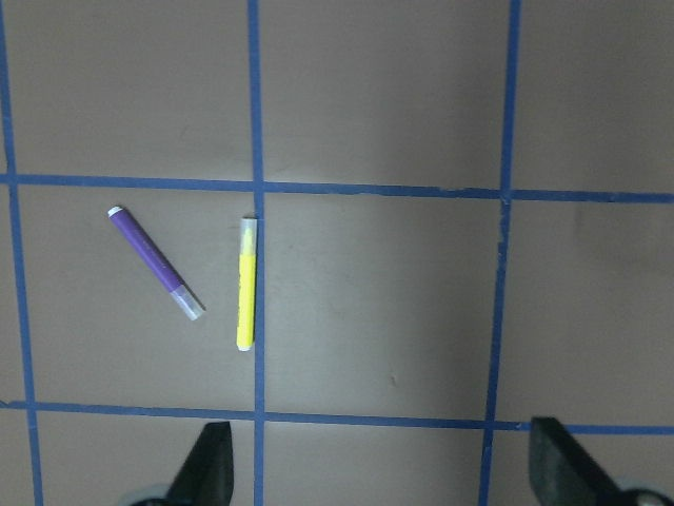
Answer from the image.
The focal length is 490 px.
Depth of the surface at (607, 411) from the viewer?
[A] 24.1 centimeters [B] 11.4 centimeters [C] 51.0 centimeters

[C]

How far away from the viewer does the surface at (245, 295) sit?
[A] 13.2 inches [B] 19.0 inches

[B]

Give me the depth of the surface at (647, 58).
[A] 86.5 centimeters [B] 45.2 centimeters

[B]

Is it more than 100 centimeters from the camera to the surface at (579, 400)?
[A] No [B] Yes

[A]

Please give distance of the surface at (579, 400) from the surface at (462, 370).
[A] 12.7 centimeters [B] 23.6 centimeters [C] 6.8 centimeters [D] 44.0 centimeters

[A]

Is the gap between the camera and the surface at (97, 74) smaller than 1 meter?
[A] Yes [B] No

[A]

